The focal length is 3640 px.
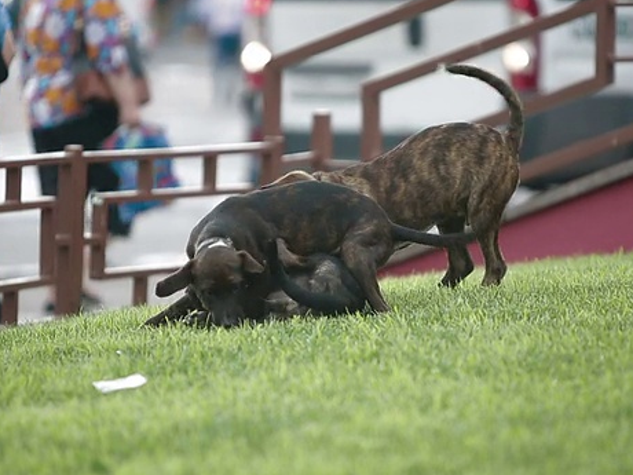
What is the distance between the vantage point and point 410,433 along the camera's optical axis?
439 inches

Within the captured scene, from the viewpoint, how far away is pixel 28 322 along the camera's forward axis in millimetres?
18737

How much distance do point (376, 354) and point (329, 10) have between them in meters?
18.7

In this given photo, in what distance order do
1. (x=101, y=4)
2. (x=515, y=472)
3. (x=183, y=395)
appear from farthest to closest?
1. (x=101, y=4)
2. (x=183, y=395)
3. (x=515, y=472)

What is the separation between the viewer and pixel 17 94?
6745cm

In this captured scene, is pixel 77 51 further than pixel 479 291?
Yes

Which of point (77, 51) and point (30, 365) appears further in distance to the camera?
point (77, 51)

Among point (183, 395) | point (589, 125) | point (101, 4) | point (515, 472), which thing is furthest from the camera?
point (589, 125)

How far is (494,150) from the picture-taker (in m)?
17.5

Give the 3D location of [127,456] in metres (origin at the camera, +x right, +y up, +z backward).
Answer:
(-0.58, -0.67, -11.14)

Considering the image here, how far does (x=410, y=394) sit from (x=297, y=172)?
214 inches

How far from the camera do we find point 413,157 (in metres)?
17.6

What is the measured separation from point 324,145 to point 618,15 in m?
4.43

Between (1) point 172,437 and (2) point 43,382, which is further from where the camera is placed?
(2) point 43,382

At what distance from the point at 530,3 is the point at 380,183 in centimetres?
1249

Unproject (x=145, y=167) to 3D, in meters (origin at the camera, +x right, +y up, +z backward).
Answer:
(-1.01, 0.41, -21.35)

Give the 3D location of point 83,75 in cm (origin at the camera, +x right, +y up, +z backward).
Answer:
(-155, 108, -2422)

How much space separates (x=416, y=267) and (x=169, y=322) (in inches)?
306

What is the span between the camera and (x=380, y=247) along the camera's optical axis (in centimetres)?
1605

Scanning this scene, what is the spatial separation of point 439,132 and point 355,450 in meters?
6.95

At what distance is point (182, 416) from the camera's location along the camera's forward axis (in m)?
11.9

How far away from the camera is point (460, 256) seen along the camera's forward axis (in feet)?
60.0

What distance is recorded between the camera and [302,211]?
1609cm
